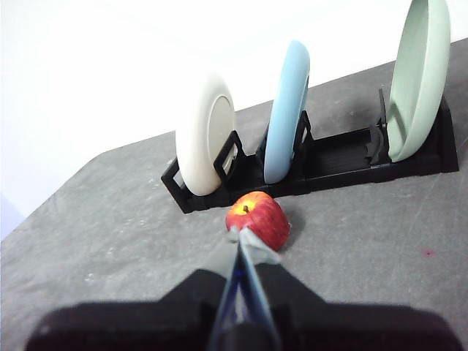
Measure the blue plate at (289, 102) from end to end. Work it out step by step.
Real span: about 17.6 cm
Opposite edges: (269, 183), (303, 45)
Span in the image = sqrt((303 - 269)^2 + (183 - 45)^2) = 142 px
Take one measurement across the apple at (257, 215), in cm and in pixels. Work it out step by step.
Real span: about 7.3 cm
Opposite edges: (233, 205), (289, 230)
Span in the image = sqrt((289 - 233)^2 + (230 - 205)^2) = 61 px
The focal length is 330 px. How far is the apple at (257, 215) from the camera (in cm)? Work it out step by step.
Distance from the camera = focal length * real span / span in the image = 330 * 7.3 / 61 = 39.5 cm
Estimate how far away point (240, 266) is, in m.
0.111
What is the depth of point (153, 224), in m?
0.574
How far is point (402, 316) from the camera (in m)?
0.056
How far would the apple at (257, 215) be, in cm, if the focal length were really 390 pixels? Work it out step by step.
Distance from the camera = focal length * real span / span in the image = 390 * 7.3 / 61 = 46.7 cm
